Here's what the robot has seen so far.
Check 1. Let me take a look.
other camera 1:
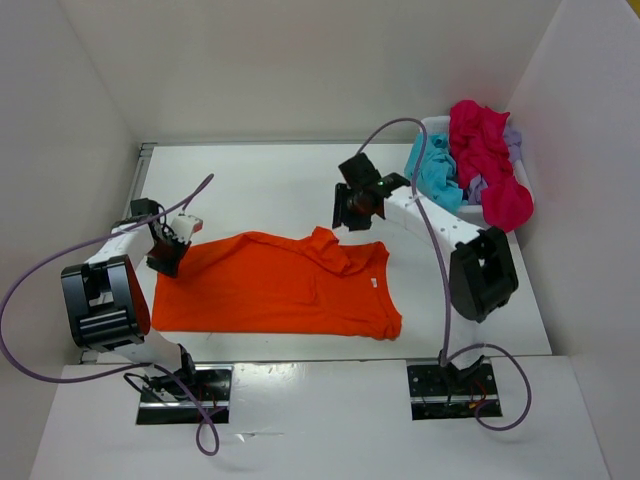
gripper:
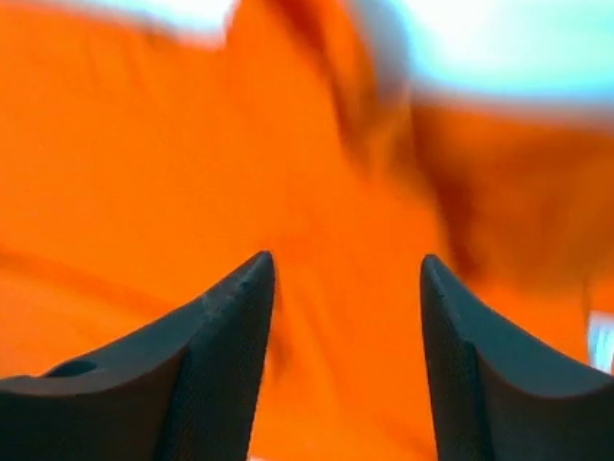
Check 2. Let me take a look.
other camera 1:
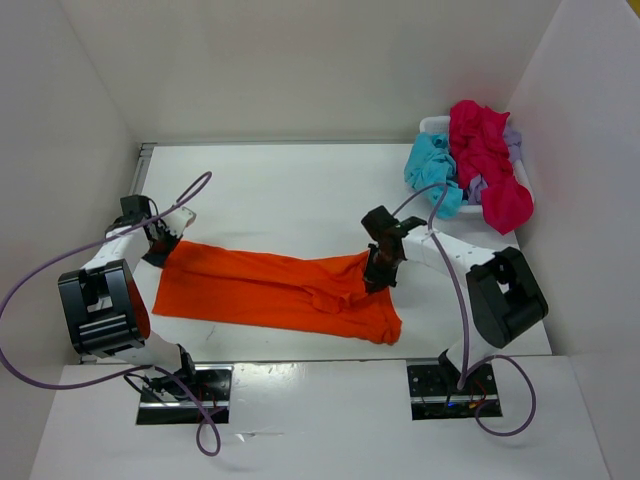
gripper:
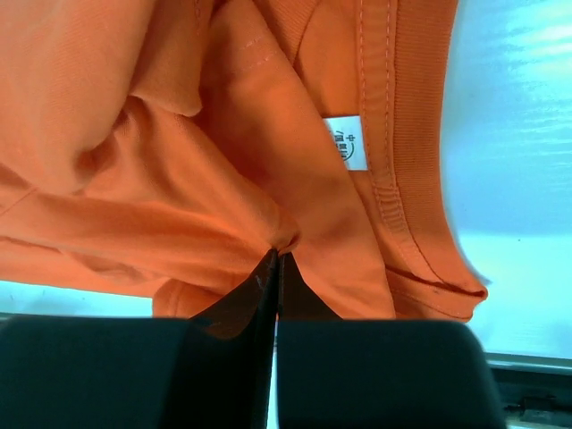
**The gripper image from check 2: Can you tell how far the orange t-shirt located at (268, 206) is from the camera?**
15.1cm

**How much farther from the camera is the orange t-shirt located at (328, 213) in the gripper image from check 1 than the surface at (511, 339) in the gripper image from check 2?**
5.2cm

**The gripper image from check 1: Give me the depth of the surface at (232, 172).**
27.5cm

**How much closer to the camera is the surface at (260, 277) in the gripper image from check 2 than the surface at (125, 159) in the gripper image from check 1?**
18.4cm

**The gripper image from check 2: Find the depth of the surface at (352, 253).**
17.3cm

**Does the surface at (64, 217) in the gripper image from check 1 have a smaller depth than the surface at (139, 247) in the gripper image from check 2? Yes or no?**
No

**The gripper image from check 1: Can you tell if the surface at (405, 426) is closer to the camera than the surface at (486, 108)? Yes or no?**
No

